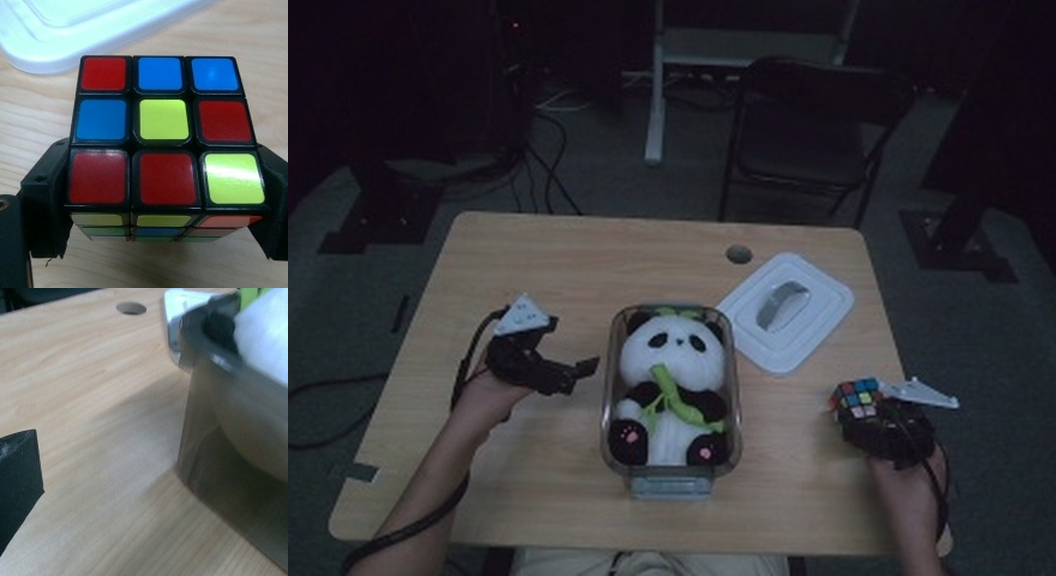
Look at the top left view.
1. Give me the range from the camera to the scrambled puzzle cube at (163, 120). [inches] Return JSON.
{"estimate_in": 3.0}
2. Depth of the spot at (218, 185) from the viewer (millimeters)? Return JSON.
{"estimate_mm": 70}
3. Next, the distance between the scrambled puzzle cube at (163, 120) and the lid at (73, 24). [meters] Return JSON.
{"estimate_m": 0.164}
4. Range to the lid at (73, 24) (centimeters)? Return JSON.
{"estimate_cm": 20.2}
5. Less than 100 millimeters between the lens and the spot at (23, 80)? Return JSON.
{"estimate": false}
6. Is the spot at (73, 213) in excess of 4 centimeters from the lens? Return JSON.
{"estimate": true}
